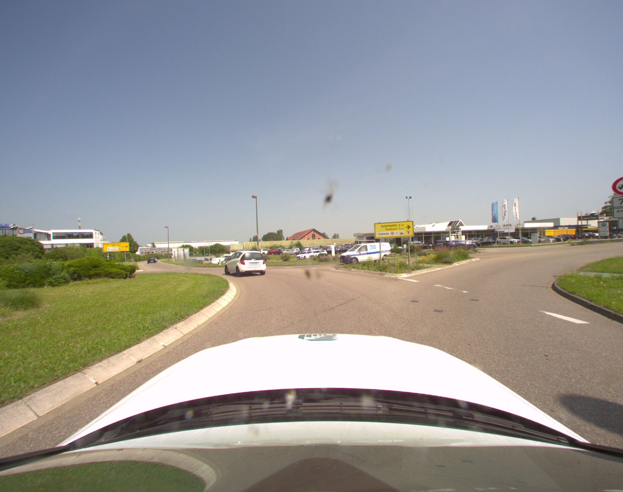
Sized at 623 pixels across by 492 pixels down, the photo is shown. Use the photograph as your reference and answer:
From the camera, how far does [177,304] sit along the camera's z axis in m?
5.90

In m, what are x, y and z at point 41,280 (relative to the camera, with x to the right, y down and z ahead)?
(-12.31, 1.54, 10.92)

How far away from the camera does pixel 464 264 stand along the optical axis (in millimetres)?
16605

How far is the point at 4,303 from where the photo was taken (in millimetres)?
5563

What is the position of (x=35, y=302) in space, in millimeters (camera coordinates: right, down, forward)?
(-6737, 1356, 5869)

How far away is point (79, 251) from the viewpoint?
38.8 metres

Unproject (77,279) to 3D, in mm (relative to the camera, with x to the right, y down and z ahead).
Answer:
(-11922, 1674, 12213)

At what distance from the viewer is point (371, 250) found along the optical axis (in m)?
21.7

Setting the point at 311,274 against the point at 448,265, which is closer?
the point at 311,274

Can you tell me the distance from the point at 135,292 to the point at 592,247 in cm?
4855

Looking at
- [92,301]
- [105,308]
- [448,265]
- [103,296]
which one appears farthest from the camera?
[448,265]

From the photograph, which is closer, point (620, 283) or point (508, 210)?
point (620, 283)

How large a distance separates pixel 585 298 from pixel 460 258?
13971mm

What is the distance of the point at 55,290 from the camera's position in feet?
29.7

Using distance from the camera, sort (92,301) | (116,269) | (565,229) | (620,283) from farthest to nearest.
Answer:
(565,229) > (116,269) > (620,283) > (92,301)

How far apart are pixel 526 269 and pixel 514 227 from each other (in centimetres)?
5823

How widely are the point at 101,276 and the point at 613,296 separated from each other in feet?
63.7

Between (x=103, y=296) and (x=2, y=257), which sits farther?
(x=2, y=257)

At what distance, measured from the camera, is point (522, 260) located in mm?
17914

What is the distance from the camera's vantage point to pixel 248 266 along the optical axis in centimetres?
1387

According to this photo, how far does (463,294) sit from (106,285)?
1359cm

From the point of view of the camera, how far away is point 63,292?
822 cm

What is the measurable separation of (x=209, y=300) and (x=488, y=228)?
71.4 meters
